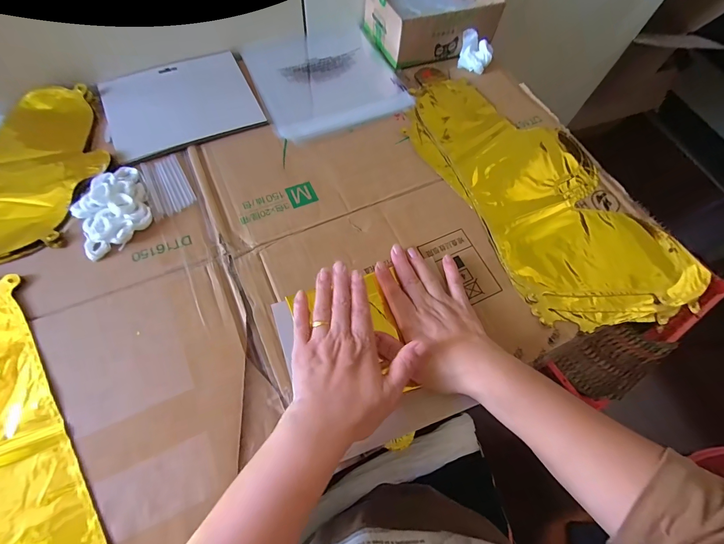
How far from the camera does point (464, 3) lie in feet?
1.825

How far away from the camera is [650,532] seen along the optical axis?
9.31 inches

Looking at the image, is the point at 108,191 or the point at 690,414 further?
the point at 690,414

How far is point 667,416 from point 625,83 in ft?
4.715

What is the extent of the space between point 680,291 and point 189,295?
1.894 feet

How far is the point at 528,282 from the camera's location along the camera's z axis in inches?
15.30

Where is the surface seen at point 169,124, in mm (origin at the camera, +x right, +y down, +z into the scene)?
(-266, -204, 459)

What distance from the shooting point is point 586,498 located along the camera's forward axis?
0.897 ft

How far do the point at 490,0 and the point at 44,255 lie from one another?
2.375 feet

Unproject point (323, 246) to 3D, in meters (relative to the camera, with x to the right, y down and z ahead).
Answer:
(-0.046, -0.030, 0.393)

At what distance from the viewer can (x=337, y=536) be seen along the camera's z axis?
33.2 centimetres

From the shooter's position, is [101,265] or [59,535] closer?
[59,535]

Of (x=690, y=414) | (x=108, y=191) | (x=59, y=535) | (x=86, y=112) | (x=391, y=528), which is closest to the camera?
(x=59, y=535)

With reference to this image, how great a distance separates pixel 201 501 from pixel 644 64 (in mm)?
2097

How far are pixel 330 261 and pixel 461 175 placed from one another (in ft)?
0.717

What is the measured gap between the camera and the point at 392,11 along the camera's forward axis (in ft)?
1.595

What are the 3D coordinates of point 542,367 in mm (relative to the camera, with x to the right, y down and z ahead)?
(334, 176, 611)

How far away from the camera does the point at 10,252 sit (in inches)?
14.44

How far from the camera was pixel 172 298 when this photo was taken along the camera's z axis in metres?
0.355

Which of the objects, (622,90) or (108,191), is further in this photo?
(622,90)

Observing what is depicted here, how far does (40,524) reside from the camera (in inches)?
10.62

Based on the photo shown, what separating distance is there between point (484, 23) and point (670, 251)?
1.401ft

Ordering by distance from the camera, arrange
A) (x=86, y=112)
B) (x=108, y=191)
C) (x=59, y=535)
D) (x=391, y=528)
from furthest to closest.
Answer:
(x=86, y=112) > (x=108, y=191) > (x=391, y=528) > (x=59, y=535)
